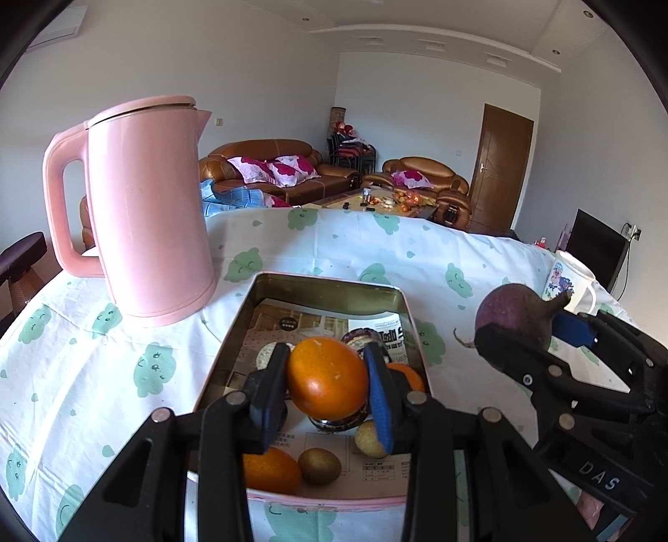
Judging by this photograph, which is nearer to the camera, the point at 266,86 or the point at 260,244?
the point at 260,244

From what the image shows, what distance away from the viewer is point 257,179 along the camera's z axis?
211.2cm

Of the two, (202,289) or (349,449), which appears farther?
(202,289)

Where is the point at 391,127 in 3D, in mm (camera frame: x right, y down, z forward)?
(1080, -2635, 3567)

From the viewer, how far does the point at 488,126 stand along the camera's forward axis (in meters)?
2.86

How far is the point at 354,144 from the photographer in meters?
3.54

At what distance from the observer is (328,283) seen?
259 millimetres

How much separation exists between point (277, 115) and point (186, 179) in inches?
135.47

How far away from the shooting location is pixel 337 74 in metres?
3.42

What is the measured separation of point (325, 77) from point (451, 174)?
2615 millimetres

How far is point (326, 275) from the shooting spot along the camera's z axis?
13.51 inches

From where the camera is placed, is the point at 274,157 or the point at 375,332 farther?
the point at 274,157

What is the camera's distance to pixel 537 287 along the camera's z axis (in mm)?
380

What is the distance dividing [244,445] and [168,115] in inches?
9.45

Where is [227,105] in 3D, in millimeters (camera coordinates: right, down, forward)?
(-1091, -1971, 2130)

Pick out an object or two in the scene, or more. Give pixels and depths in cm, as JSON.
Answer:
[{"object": "kiwi", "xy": [320, 465], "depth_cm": 12.2}, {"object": "small yellow fruit", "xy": [368, 438], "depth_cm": 14.2}, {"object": "metal tin", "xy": [326, 288], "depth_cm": 26.2}, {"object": "tall pink kettle", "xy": [146, 209], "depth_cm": 17.9}]

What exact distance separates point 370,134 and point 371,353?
456.5cm

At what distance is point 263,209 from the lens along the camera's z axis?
38.1cm
